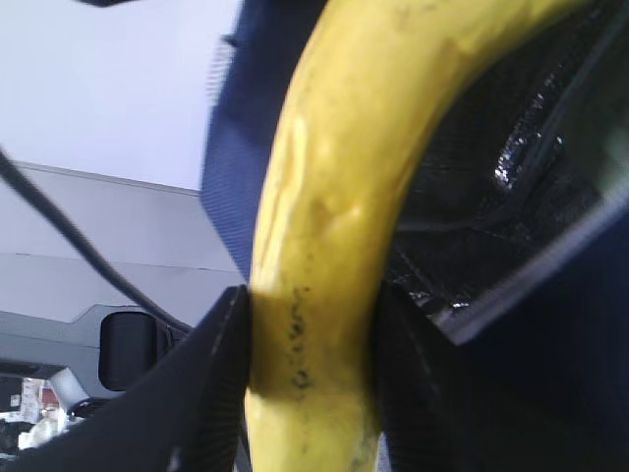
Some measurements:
Give the depth of the surface at <49, 17> relative to the camera. Tell me briefly.
Answer:
Its depth is about 566 mm.
What's the camera depth reading for the surface at <95, 321>? Tell me briefly.
Answer:
Estimated at 442 mm.
Which is farther out, the surface at <141, 68> or the surface at <292, 377>? Tell me briefly.
Answer:
The surface at <141, 68> is the farther one.
